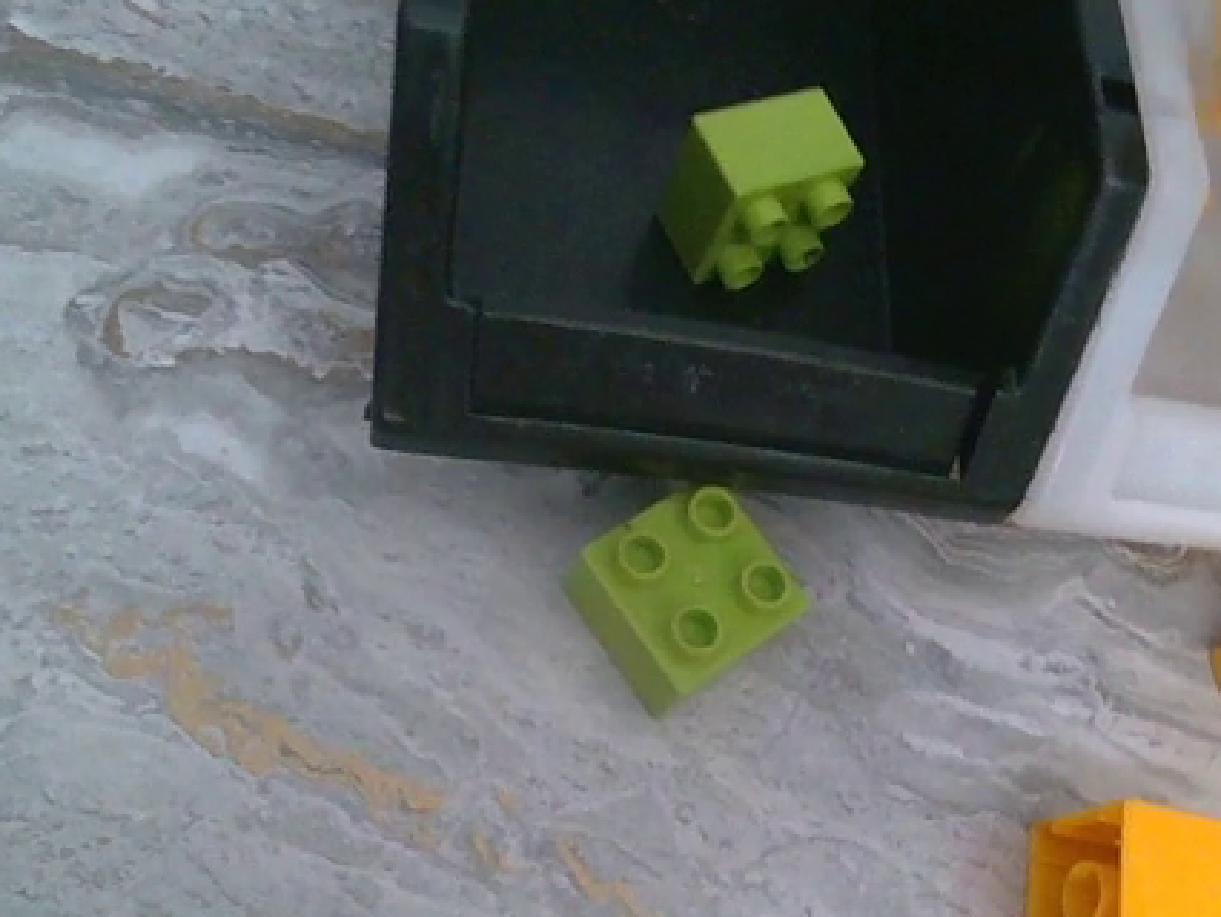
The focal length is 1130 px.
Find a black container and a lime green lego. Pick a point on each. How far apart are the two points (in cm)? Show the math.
Black container: pixel (898, 373), depth ≈ 20.0 cm
Lime green lego: pixel (763, 173), depth ≈ 21.9 cm
Offset across the image ≈ 4.9 cm
Depth offset = 21.9 − 20.0 = 1.9 cm
Total distance = √(offset across the image² + depth offset²) = √(4.9² + 1.9²) = 5.3 cm
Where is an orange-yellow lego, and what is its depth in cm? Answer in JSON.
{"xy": [1153, 898], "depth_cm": 19.7}
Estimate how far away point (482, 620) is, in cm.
20.8
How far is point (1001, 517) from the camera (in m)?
0.218
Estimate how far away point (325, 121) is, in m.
0.232
